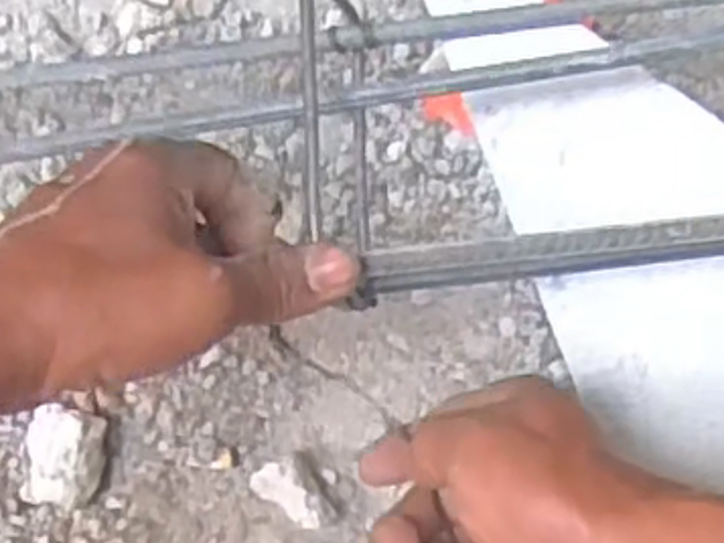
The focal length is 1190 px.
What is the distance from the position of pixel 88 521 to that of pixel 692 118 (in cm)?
31.7

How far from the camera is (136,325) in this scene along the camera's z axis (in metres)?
0.36

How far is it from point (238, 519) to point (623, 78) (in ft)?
0.86

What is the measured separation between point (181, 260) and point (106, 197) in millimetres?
32

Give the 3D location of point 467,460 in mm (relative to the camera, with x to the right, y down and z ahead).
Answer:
(33, 59, 366)

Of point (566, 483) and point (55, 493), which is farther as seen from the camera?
point (55, 493)

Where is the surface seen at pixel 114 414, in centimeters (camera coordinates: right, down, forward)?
(-11.0, 6.5, 55.2)

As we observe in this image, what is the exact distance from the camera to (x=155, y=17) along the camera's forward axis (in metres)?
0.55

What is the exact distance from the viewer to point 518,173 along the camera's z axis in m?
0.47

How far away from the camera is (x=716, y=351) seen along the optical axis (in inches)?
17.36

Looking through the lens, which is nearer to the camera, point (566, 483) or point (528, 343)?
point (566, 483)

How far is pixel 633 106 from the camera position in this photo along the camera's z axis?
18.27 inches

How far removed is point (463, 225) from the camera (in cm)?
55.5

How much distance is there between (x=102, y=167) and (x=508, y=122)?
6.48 inches

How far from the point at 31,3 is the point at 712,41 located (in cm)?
30.6

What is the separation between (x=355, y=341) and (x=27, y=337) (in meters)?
0.23

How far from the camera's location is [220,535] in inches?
21.48

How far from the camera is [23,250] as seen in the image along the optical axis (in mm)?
364

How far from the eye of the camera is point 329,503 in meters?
0.54

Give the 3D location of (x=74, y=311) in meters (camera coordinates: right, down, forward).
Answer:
(-0.082, 0.012, 0.354)
